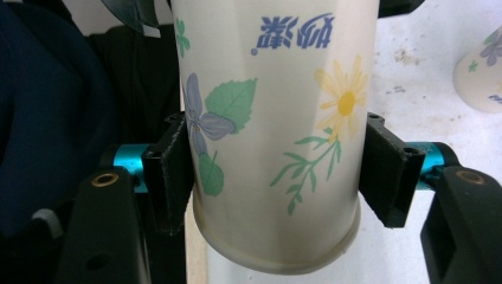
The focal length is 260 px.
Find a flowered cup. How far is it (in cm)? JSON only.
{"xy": [276, 56], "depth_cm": 6.4}
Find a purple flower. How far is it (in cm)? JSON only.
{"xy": [210, 123], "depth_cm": 7.5}
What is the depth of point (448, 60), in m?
0.218
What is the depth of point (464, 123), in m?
0.203
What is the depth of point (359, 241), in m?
0.179
